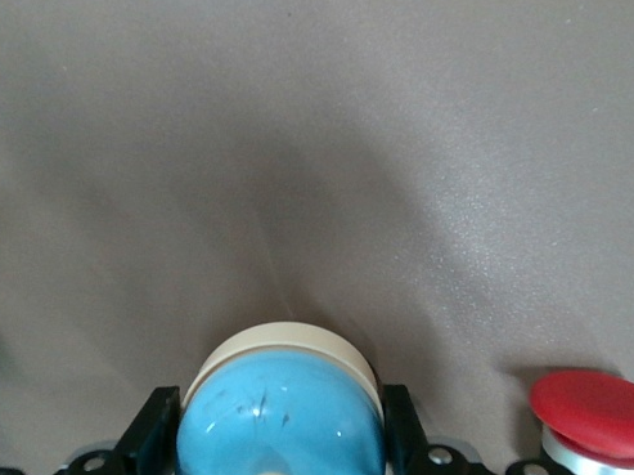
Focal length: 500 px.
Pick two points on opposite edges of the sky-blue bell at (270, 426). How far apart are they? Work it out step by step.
True size ~ 5.4 cm
Opposite edges: (179, 426), (383, 426)
Apparent size = 383 - 179 = 204 px
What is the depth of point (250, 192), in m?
0.153
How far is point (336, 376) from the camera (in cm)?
13.4
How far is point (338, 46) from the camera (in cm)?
14.7
